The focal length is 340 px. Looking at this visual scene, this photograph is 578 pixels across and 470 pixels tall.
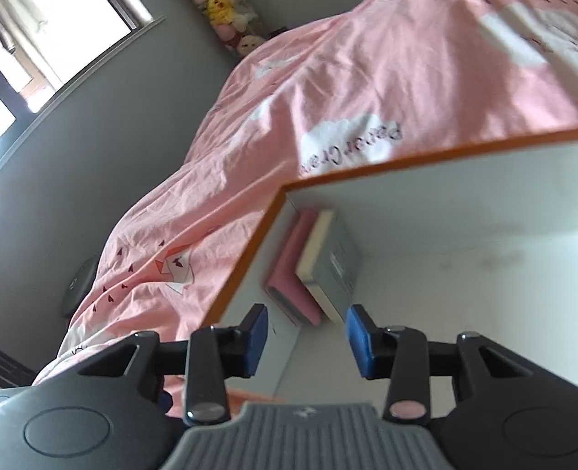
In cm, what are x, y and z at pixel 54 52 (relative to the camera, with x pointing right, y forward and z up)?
(-119.7, 124.0, 90.4)

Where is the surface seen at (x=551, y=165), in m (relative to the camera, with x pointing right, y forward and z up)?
(0.210, 0.212, 0.055)

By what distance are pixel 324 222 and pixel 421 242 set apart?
102mm

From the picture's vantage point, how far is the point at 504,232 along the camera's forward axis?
28.2 cm

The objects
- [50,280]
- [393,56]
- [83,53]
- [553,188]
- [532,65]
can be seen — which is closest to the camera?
[553,188]

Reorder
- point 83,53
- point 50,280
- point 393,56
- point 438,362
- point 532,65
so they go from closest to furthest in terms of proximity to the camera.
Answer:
point 438,362, point 532,65, point 393,56, point 50,280, point 83,53

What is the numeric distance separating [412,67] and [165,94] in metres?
1.48

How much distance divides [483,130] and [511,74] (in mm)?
101

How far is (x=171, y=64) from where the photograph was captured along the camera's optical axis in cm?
157.2

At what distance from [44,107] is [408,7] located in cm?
139.3

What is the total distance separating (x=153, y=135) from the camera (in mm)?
1504

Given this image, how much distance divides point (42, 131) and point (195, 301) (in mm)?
1212

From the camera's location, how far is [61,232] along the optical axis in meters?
1.14

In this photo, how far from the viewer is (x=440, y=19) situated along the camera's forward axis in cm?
38.1

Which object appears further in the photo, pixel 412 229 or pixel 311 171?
pixel 311 171

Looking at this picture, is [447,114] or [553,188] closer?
[553,188]

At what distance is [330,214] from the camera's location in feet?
1.09

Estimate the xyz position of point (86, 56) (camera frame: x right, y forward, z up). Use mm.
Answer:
(-1063, 1370, 910)

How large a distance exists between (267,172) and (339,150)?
0.13 meters

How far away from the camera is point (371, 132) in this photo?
41.0 cm

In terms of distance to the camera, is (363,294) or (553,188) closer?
(553,188)

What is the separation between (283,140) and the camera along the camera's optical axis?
1.711ft

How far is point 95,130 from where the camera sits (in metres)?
1.27
